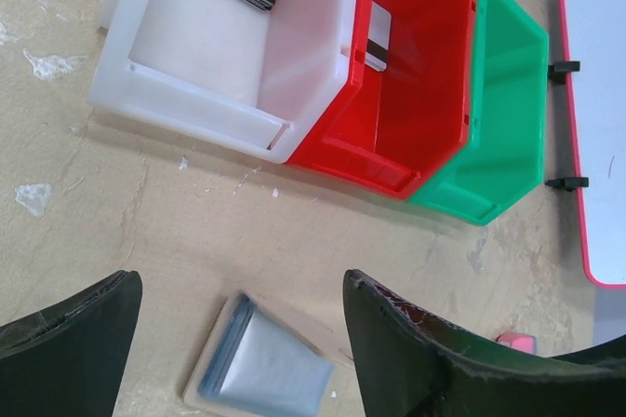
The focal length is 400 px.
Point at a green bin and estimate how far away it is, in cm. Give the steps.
Pixel: (488, 176)
Endpoints: (465, 220), (532, 18)
Apparent span = √((532 − 465)² + (220 − 18)²) = 213 px
Real span ≈ 18.3 cm
Depth = focal length × real span / apparent span = 400 × 18.3 / 213 = 34.4 cm
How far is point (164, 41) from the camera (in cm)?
24.4
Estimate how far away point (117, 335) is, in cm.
12.4
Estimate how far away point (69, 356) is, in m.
0.09
